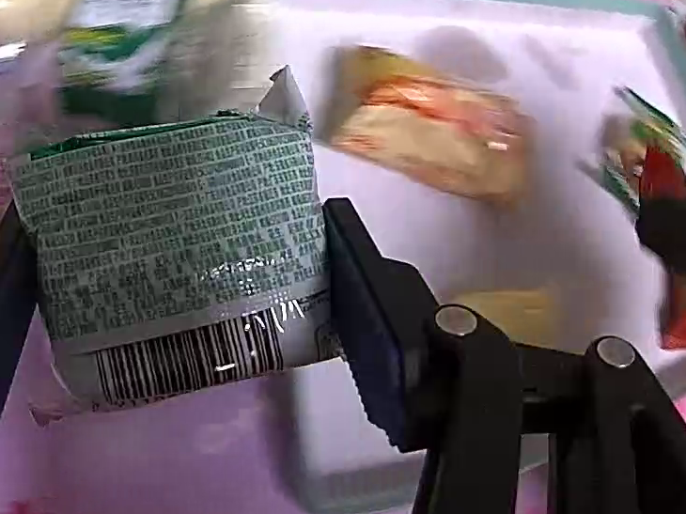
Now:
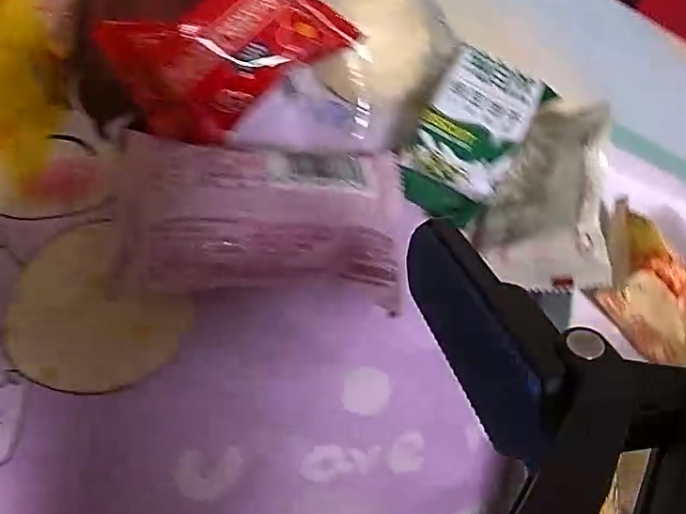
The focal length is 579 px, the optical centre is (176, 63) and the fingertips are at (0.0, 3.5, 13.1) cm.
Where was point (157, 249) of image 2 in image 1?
out of view
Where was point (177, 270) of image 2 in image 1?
out of view
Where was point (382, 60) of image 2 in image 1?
out of view
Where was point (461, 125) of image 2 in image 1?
[100, 30]
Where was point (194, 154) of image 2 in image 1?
out of view
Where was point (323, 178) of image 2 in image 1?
out of view
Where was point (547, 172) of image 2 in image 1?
[206, 43]
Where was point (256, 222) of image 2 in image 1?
out of view
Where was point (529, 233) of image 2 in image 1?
[196, 109]
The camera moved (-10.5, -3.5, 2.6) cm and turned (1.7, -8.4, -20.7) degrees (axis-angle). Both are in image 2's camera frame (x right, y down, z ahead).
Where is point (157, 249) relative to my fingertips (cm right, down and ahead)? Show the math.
Match in image 1: out of view, so can't triangulate
Estimated depth ≈ 16.5 cm
Right of the camera ≈ -0.6 cm
Down from the camera ≈ 5.5 cm
Offset = (right, down, depth) - fingertips = (-0.6, 5.5, 16.5) - (0.0, 3.5, 13.1) = (-0.6, 2.0, 3.4) cm
If I closed now, would that point be between the fingertips? no
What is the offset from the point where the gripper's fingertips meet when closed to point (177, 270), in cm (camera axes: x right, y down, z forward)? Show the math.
Match in image 1: out of view, so can't triangulate
Estimated depth ≈ 16.4 cm
Right of the camera ≈ 0.0 cm
Down from the camera ≈ 6.1 cm
Offset = (right, down, depth) - fingertips = (0.0, 6.1, 16.4) - (0.0, 3.5, 13.1) = (0.0, 2.6, 3.3) cm
If I closed now, would that point be between the fingertips? no
